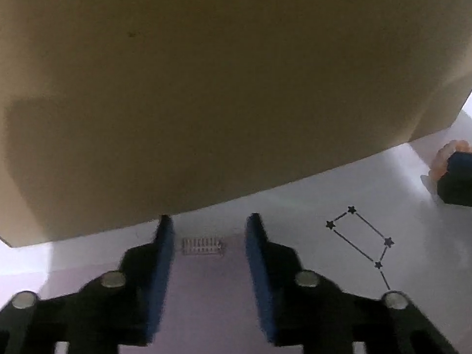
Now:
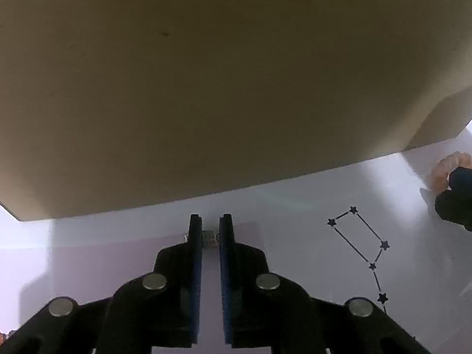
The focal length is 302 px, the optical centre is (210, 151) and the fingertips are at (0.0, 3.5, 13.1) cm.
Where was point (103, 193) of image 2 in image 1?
[94, 210]
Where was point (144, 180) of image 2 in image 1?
[132, 193]
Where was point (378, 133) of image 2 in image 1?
[371, 128]
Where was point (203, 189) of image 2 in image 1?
[200, 201]
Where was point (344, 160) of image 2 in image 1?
[339, 160]
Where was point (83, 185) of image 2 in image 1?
[72, 203]
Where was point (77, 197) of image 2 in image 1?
[67, 216]
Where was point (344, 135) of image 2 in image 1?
[336, 132]
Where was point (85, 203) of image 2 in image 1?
[77, 223]
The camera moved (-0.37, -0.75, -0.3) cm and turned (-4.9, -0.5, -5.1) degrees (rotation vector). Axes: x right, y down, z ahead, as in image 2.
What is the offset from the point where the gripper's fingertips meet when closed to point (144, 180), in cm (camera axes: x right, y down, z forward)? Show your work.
Match in image 1: (132, 193)
Lens distortion: small
Without the rotation = (132, 193) rotated by (4.9, 0.5, 5.1) degrees = (133, 160)
Shift in y = 160 - 180 = -20 px
Pixels from centre = 160 - 151 = 9 px
Depth = (focal length * move down - pixels from centre * move ahead) / shift = (302 * (-0.75) - 9 * (-0.3)) / (-20) = (-226.5 - (-2.7)) / (-20) = -223.8 / (-20) = 11.2 cm
Right of the camera = (x - centre x) * depth / focal length = (144 - 210) * 11.2 / 302 = -2.4 cm
Down from the camera = (y - centre y) * depth / focal length = (180 - 151) * 11.2 / 302 = 1.1 cm
Offset = (right, down, depth) - fingertips = (-2.4, 1.1, 11.2) - (0.0, 3.5, 13.1) = (-2.4, -2.4, -1.9) cm
If I closed now, would that point be between the fingertips? no
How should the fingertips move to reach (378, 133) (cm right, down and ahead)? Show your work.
Match in image 1: (371, 128)
Lens distortion: too large to triangulate
Depth by eye ≈ 13.7 cm
Right of the camera ≈ 8.6 cm
Down from the camera ≈ -0.9 cm
Offset = (right, down, depth) - fingertips = (8.6, -0.9, 13.7) - (0.0, 3.5, 13.1) = (8.6, -4.4, 0.6) cm
If I closed now, would that point be between the fingertips? no
